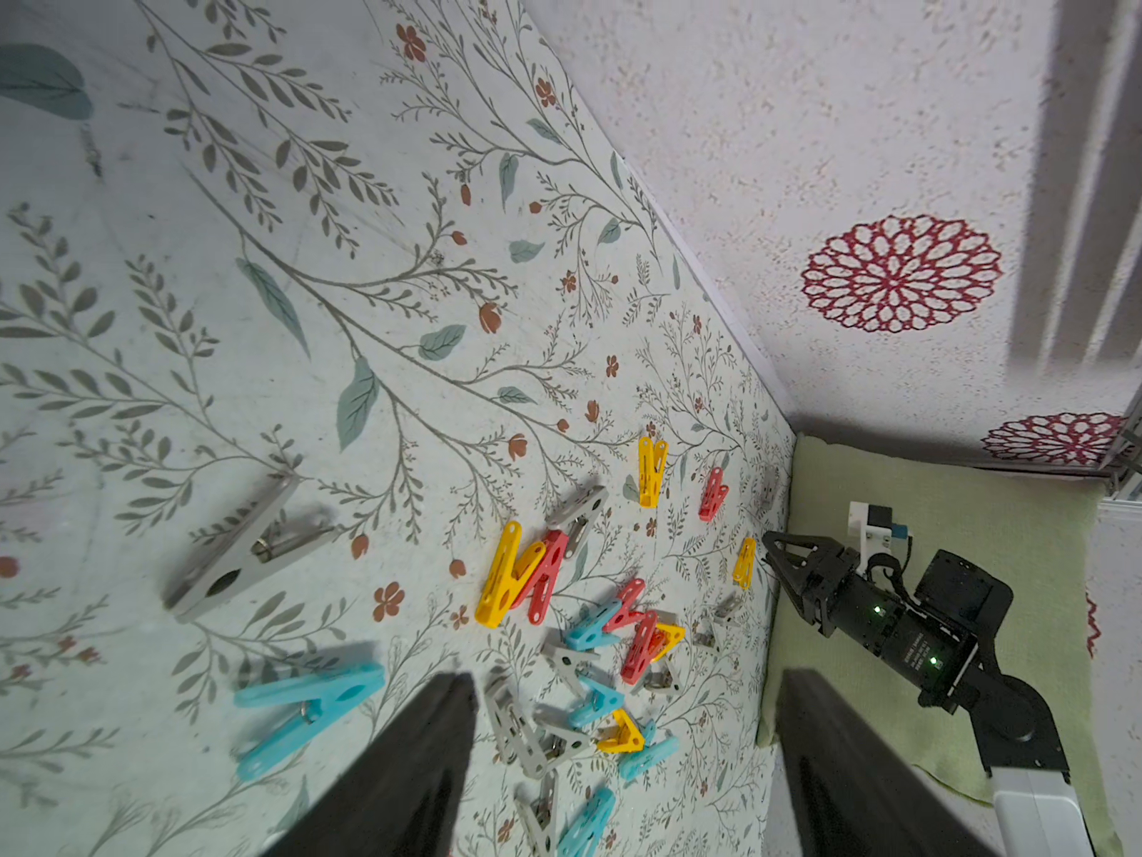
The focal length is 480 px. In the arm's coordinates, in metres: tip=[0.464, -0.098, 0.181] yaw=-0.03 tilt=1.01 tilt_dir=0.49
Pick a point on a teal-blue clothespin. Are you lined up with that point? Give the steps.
Teal-blue clothespin: at (326, 694)
Where the gripper would land if lowered straight down: (301, 550)
Gap right in the image: about 0.008 m
Gap up in the image: about -0.060 m
Image right, in the arm's axes = (cos(yaw), sin(yaw)) = (cos(-0.03), sin(-0.03)) = (1.000, -0.030)
Image up, in the arm's axes = (-sin(yaw), cos(yaw)) = (0.030, 1.000)
Move = gap right * image right + gap up * image up = 0.008 * (1.000, -0.030) + (-0.060) * (0.030, 1.000) = (0.006, -0.060) m
New position = tip + move = (0.464, -0.098) + (0.006, -0.060) = (0.470, -0.158) m
Length of the move = sqrt(0.006^2 + (-0.060)^2) = 0.060 m
Lined up (within 0.02 m)? 0.060 >= 0.02, so no
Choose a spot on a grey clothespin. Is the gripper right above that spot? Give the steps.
Grey clothespin: at (245, 560)
Where the gripper would land if lowered straight down: (301, 550)
Gap right in the image: about -0.019 m
Gap up in the image: about 0.001 m
Image right, in the arm's axes = (cos(yaw), sin(yaw)) = (cos(-0.03), sin(-0.03)) = (1.000, -0.030)
Image up, in the arm's axes = (-sin(yaw), cos(yaw)) = (0.030, 1.000)
Move = gap right * image right + gap up * image up = -0.019 * (1.000, -0.030) + 0.001 * (0.030, 1.000) = (-0.019, 0.002) m
New position = tip + move = (0.464, -0.098) + (-0.019, 0.002) = (0.445, -0.096) m
Length of the move = sqrt((-0.019)^2 + 0.002^2) = 0.019 m
Lined up (within 0.02 m)? 0.019 < 0.02, so yes
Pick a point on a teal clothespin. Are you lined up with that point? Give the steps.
Teal clothespin: at (607, 698)
Where the gripper would land if lowered straight down: (301, 550)
Gap right in the image: about 0.199 m
Gap up in the image: about -0.152 m
Image right, in the arm's axes = (cos(yaw), sin(yaw)) = (cos(-0.03), sin(-0.03)) = (1.000, -0.030)
Image up, in the arm's axes = (-sin(yaw), cos(yaw)) = (0.030, 1.000)
Move = gap right * image right + gap up * image up = 0.199 * (1.000, -0.030) + (-0.152) * (0.030, 1.000) = (0.194, -0.158) m
New position = tip + move = (0.464, -0.098) + (0.194, -0.158) = (0.658, -0.256) m
Length of the move = sqrt(0.194^2 + (-0.158)^2) = 0.250 m
Lined up (within 0.02 m)? 0.250 >= 0.02, so no
